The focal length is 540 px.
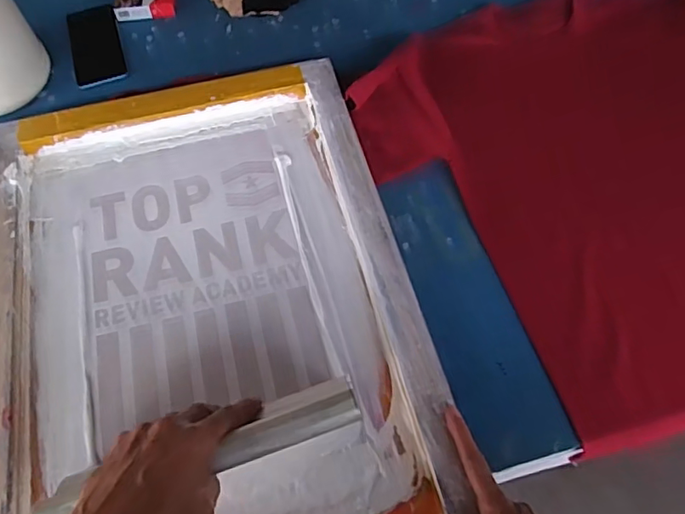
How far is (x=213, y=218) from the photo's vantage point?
2.145 ft

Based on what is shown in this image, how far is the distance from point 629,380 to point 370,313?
264 mm

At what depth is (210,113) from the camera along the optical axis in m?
0.709

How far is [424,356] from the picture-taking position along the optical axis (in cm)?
55.5

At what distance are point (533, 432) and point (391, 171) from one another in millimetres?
333

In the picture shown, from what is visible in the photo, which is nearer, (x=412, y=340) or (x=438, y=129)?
(x=412, y=340)

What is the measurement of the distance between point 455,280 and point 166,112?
429 mm

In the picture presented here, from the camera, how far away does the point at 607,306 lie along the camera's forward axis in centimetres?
61.4

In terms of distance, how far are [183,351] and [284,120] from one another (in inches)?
13.15

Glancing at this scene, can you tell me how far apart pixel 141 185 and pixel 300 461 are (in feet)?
1.263

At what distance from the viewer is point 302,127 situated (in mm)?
719

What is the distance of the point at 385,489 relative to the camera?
524 millimetres

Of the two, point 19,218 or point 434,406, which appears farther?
point 19,218

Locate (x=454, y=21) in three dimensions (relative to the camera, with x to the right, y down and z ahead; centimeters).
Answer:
(16.5, -35.0, 80.1)

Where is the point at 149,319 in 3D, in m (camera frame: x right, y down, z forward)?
(-0.216, 0.069, 0.596)

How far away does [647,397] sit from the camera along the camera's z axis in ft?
1.838

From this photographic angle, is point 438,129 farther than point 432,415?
Yes

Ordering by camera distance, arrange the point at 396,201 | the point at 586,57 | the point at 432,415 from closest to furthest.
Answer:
the point at 432,415 → the point at 396,201 → the point at 586,57

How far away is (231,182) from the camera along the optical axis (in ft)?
2.222

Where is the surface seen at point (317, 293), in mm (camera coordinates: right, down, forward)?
(-29, 40, 611)

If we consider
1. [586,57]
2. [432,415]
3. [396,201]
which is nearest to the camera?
[432,415]

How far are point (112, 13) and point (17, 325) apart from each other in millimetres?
508

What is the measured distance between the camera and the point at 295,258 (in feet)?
2.069
